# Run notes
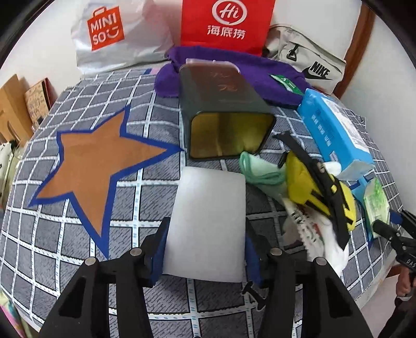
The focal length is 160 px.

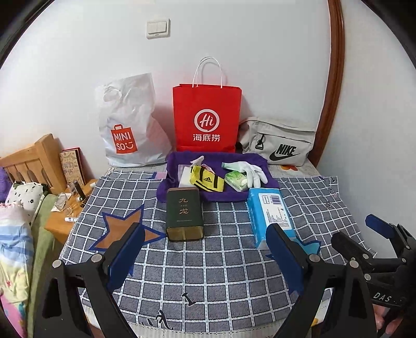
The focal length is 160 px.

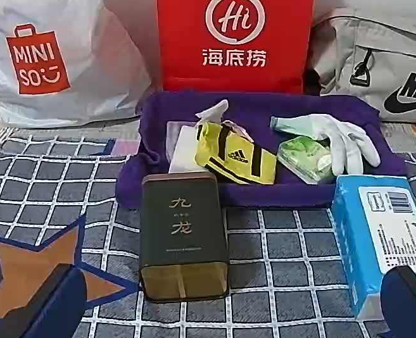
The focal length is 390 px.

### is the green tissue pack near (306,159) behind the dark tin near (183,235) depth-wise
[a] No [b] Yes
b

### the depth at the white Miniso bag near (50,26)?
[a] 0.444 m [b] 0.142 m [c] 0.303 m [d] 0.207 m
a

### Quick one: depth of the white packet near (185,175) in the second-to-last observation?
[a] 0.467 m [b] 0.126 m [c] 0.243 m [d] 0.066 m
a

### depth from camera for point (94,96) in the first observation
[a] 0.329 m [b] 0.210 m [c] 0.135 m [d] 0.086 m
b

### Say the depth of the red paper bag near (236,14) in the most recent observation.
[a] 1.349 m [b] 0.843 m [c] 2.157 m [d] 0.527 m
d

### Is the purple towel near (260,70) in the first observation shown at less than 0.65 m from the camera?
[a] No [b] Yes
b

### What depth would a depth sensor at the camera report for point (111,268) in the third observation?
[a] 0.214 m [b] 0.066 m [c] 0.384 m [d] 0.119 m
c

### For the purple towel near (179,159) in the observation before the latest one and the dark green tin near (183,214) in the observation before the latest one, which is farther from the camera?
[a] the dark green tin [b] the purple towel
b

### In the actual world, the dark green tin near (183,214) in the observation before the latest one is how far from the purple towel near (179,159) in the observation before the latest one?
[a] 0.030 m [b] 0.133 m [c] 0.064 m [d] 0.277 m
d

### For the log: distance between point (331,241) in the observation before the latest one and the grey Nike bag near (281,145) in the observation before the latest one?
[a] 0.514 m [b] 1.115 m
a

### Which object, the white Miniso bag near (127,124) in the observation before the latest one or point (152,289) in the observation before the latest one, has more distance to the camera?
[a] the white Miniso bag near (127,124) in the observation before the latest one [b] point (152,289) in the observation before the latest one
a

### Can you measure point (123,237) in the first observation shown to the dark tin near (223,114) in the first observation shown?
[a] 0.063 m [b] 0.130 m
b

